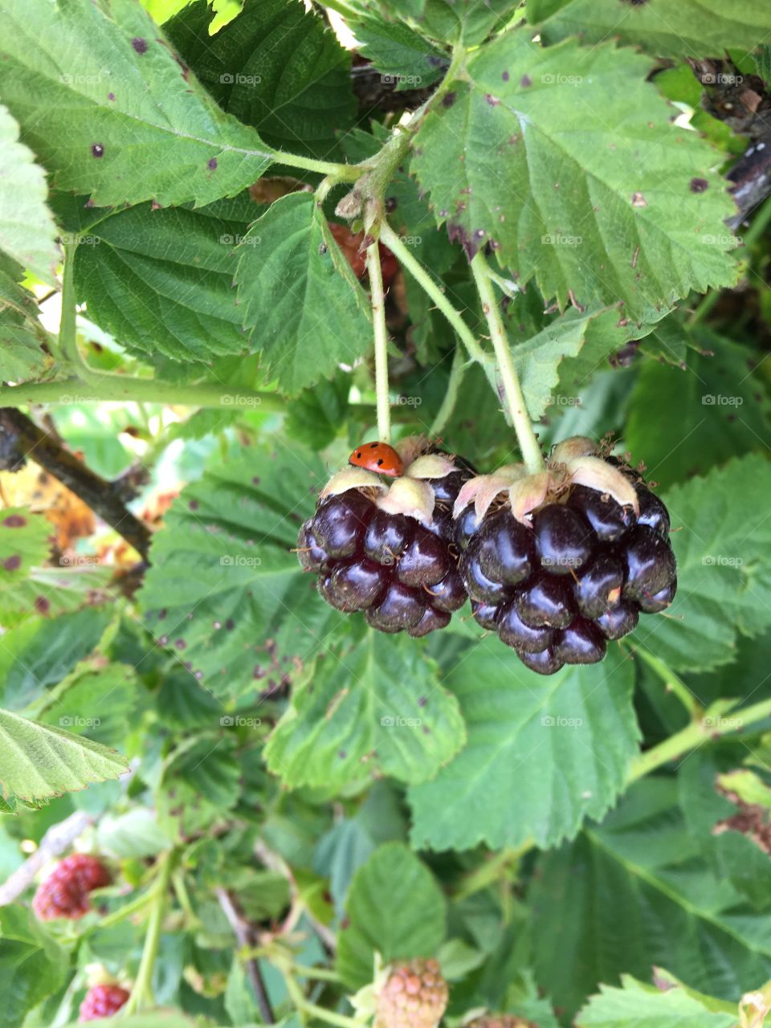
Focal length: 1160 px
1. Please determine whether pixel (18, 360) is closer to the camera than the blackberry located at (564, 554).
No
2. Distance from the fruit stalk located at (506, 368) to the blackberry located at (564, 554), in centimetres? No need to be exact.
Straight line: 2 cm.
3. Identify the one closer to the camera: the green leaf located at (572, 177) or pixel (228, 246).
The nearer one is the green leaf located at (572, 177).
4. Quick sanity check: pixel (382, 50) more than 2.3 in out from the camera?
Yes
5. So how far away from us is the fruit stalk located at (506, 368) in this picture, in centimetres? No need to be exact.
Estimated at 13 cm.
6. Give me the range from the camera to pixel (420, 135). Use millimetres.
Estimated at 132 mm.
